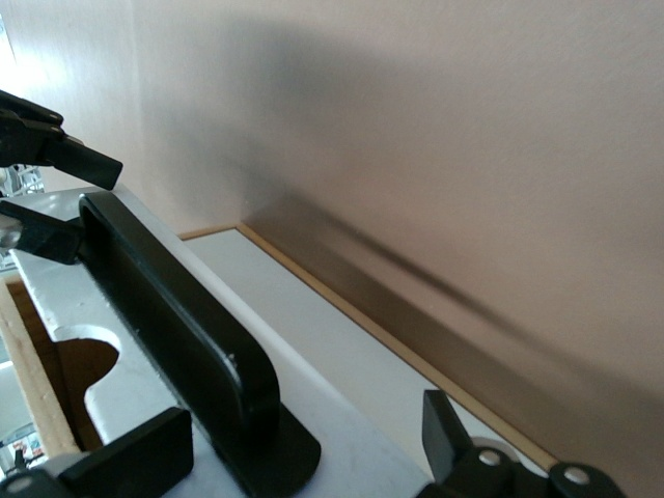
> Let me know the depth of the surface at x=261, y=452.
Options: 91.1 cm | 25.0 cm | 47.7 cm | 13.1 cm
13.1 cm
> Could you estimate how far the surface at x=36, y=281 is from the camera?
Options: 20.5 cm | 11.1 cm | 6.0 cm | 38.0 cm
20.5 cm
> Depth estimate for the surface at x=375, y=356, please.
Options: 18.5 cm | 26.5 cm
26.5 cm
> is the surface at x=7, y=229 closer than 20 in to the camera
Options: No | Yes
Yes
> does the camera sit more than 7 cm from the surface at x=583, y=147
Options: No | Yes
Yes
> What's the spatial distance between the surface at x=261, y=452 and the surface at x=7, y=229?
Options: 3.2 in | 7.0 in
7.0 in
